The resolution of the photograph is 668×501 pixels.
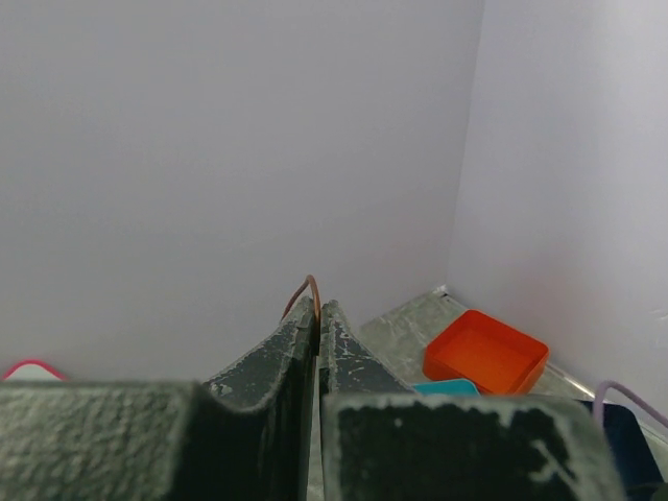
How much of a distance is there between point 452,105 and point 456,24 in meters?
0.15

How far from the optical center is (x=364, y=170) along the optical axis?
2.743ft

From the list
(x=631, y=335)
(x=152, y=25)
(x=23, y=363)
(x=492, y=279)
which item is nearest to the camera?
(x=152, y=25)

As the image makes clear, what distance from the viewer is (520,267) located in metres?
0.95

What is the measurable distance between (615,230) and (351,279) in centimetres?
49.1

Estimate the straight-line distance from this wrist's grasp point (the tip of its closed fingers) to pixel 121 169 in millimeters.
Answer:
536

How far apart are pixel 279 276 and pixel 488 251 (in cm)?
48.6

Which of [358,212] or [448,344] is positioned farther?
[448,344]

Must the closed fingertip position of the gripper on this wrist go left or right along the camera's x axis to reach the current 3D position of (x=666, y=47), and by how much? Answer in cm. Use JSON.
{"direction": "right", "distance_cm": 47.3}

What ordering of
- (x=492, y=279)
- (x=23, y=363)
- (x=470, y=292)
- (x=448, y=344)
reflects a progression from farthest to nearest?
(x=470, y=292) > (x=492, y=279) > (x=448, y=344) > (x=23, y=363)

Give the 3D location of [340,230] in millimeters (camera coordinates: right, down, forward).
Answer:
(14, -39, 864)

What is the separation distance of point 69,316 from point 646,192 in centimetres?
89.1

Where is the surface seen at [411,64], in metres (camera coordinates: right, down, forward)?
(0.138, -0.330, 0.795)

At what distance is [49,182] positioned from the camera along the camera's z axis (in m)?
0.55

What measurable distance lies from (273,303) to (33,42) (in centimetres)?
52.7

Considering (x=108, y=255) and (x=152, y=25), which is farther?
(x=108, y=255)

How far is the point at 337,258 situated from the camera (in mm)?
894

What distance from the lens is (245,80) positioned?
638 mm

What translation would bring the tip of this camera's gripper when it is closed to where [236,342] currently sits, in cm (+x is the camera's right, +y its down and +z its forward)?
(-17.4, 15.1, 67.9)

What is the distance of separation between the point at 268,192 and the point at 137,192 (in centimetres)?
20.4

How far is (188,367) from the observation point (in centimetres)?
78.8

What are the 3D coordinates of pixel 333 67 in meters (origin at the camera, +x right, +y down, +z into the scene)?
(0.000, -0.288, 0.709)

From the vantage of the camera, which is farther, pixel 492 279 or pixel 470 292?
pixel 470 292

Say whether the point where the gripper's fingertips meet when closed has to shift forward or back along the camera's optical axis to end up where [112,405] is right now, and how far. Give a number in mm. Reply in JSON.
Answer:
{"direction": "back", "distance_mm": 115}

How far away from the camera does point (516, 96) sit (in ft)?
2.73

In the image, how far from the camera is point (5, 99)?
49.4cm

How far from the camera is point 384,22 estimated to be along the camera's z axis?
72.8 centimetres
